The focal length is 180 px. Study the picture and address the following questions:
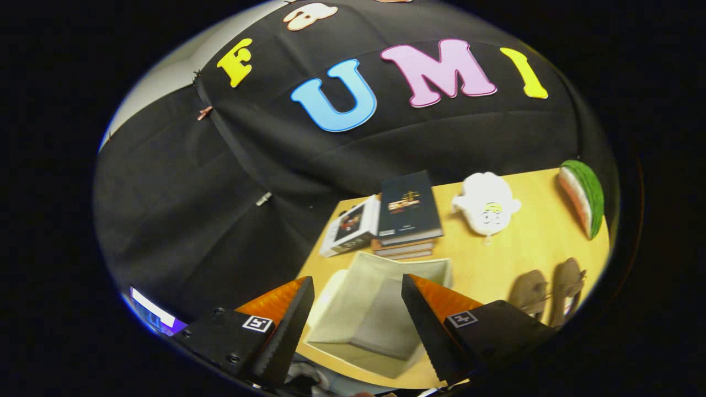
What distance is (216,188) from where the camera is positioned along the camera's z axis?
74.2 centimetres

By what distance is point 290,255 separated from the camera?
1.029 metres

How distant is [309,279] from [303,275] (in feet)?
1.877

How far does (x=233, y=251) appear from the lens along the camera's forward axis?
2.497ft

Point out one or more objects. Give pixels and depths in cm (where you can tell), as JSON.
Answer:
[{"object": "white plush toy", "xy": [486, 207], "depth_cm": 36.2}, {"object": "tabletop", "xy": [529, 242]}, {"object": "small white box", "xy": [351, 226], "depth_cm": 56.7}, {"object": "watermelon-slice toy", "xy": [582, 196]}]

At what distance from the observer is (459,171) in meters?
0.681

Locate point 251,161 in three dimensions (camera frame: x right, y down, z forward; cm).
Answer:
(-60.2, -28.9, 87.3)

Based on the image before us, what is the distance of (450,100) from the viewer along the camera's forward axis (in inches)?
19.00

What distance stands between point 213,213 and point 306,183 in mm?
552

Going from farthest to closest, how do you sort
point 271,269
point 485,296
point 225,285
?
1. point 271,269
2. point 225,285
3. point 485,296

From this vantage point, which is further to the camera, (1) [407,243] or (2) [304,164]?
(2) [304,164]

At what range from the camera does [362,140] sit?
0.710 meters

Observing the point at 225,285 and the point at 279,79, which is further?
the point at 225,285

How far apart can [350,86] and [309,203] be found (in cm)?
75.4

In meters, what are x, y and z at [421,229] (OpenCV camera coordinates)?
(0.145, 0.061, 0.388)

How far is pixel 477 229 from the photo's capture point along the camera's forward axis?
38.8 cm

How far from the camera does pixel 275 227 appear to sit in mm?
1006

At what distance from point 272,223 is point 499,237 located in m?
1.091
